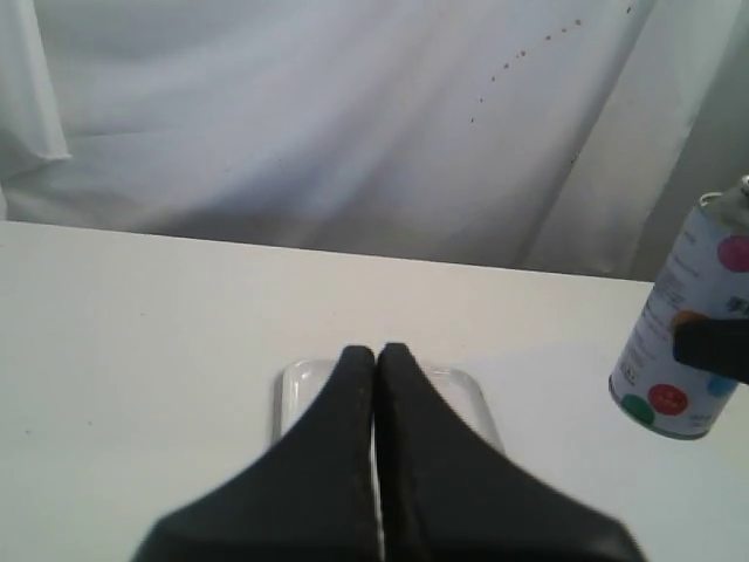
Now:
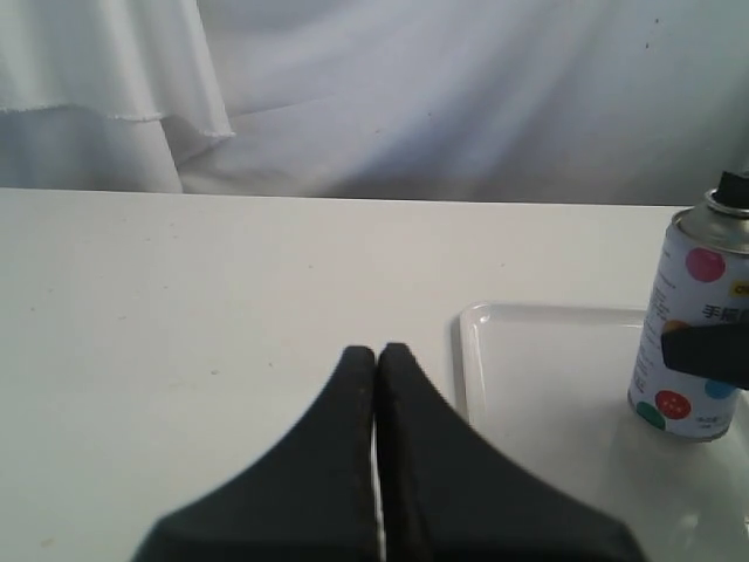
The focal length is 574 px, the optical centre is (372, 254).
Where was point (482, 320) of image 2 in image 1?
[304, 376]
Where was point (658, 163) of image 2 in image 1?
[476, 221]
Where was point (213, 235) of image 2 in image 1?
[37, 274]
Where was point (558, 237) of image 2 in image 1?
[383, 292]
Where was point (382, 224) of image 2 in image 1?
[221, 269]
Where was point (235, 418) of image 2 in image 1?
[45, 485]
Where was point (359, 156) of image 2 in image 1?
[207, 190]
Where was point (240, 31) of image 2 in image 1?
[85, 54]
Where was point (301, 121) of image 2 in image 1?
[147, 150]
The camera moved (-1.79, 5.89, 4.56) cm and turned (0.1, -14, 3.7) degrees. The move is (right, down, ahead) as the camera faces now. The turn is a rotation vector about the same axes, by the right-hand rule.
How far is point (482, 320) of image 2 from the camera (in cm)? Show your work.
In image 1: (304, 376)
Lens distortion: small
Corrected for the turn = (304, 376) rotated by (-0.1, 14, -3.7) degrees = (453, 377)
Parallax in y = 377 - 320 = 57 px
Pixels from centre = 377 - 254 = 123 px
Depth = (focal length * move down - pixels from centre * move ahead) / parallax = (574 * 5.89 - 123 * 4.56) / 57 = (3380.86 - 560.88) / 57 = 2819.98 / 57 = 49.5 cm
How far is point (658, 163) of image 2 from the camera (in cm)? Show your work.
In image 1: (476, 221)
Lens distortion: small
Corrected for the turn = (476, 221) rotated by (-0.1, 14, -3.7) degrees = (628, 207)
Parallax in y = 207 - 163 = 44 px
Pixels from centre = 207 - 254 = -47 px
Depth = (focal length * move down - pixels from centre * move ahead) / parallax = (574 * 5.89 - (-47) * 4.56) / 44 = (3380.86 - (-214.32)) / 44 = 3595.18 / 44 = 81.7 cm
